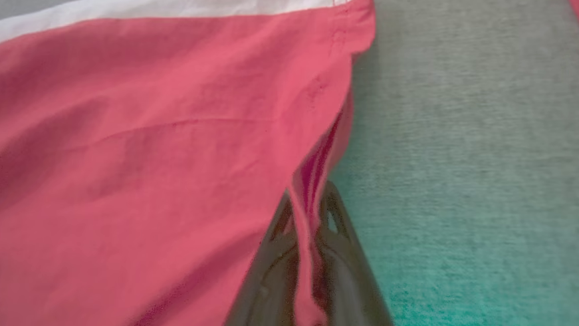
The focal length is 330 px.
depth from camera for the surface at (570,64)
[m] 0.114 m.
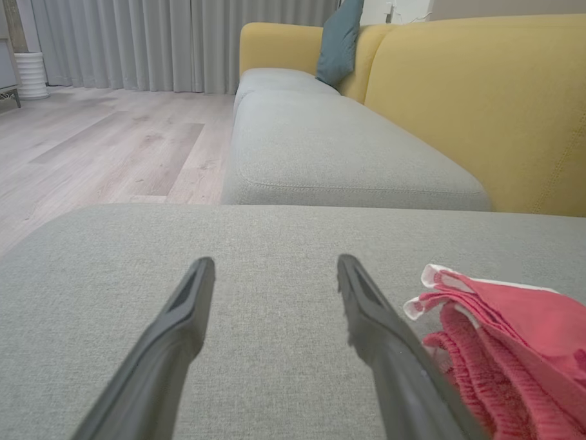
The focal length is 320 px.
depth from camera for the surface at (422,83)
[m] 1.068 m.
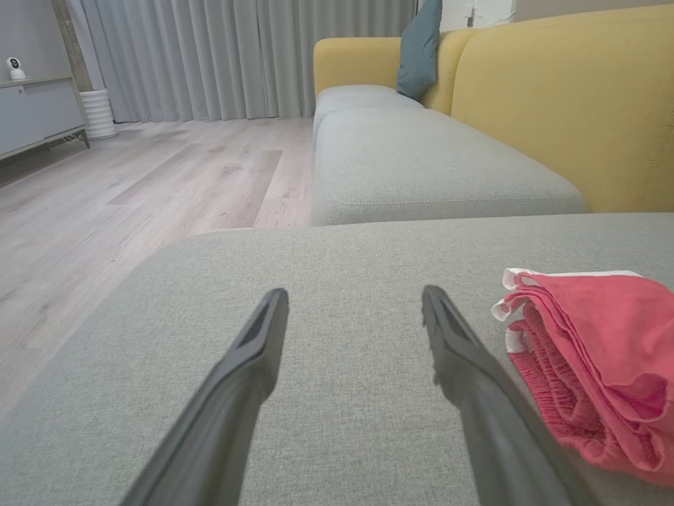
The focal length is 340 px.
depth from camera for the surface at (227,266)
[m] 0.402 m.
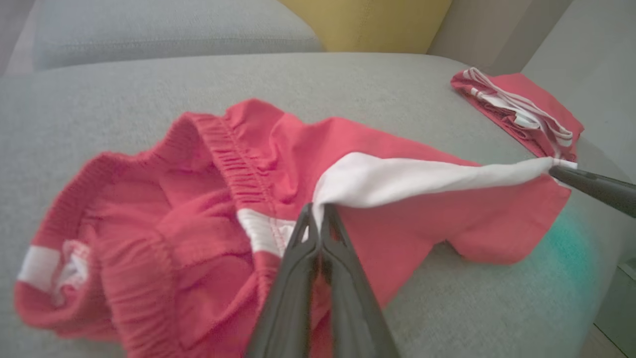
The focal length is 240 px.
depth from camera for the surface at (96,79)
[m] 0.230 m.
